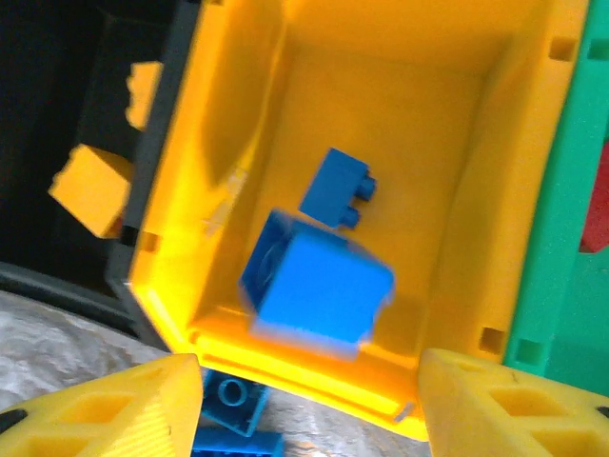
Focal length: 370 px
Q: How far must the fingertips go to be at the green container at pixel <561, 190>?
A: About 0.087 metres.
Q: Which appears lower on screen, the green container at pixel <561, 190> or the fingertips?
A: The fingertips.
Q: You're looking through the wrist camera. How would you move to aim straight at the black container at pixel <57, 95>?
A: 0.138 metres to the left, 0.052 metres up.
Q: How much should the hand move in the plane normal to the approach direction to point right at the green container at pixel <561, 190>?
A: 0.072 metres to the right, 0.037 metres up.
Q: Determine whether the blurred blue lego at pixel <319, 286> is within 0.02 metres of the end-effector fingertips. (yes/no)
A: No.
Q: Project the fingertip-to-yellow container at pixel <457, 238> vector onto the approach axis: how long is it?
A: About 0.077 metres.
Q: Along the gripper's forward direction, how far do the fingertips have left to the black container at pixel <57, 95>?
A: About 0.147 metres.
